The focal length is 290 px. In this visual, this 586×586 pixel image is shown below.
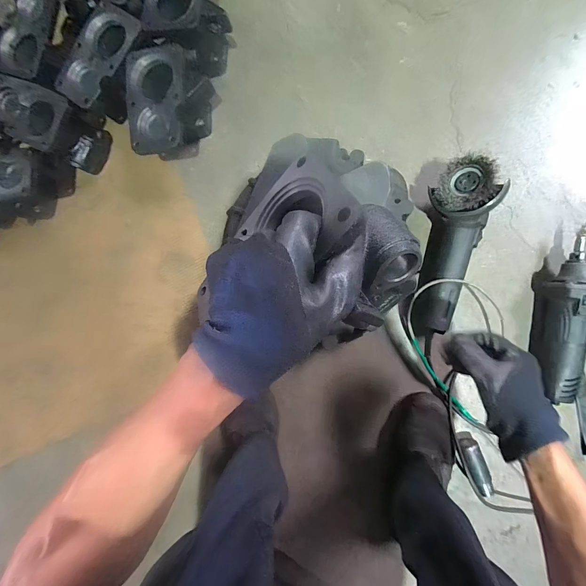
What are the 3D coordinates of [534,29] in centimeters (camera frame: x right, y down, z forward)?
(43.9, -48.1, 52.5)

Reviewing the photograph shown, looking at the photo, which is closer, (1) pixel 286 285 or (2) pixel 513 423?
(1) pixel 286 285

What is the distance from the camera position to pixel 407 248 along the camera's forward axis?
233 millimetres

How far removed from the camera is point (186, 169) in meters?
0.626

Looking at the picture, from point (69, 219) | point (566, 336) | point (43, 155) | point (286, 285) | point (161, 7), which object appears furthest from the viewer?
point (69, 219)

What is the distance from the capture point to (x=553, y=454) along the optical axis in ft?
0.921

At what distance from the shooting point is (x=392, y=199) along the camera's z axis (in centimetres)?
49.2

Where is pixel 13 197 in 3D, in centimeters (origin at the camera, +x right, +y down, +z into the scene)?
(-55.8, -19.1, 57.5)

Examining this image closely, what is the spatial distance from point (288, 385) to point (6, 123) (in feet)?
2.429

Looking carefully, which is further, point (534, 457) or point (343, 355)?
point (343, 355)

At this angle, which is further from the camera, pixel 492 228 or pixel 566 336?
pixel 492 228

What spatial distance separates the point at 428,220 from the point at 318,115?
30.9 centimetres

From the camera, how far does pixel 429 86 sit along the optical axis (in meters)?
0.546

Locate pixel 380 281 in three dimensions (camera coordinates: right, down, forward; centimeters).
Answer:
(7.6, -1.0, 25.1)

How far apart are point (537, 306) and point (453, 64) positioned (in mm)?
473

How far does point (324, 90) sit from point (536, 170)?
1.405 ft

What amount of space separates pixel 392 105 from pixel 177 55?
400 millimetres

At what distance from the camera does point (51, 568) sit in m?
0.174

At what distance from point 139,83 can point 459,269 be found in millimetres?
656

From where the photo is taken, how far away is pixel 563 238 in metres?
0.507

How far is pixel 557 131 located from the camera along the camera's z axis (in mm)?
517

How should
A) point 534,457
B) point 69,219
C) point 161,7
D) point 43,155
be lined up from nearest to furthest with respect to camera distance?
point 534,457
point 161,7
point 43,155
point 69,219

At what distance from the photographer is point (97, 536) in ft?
0.587
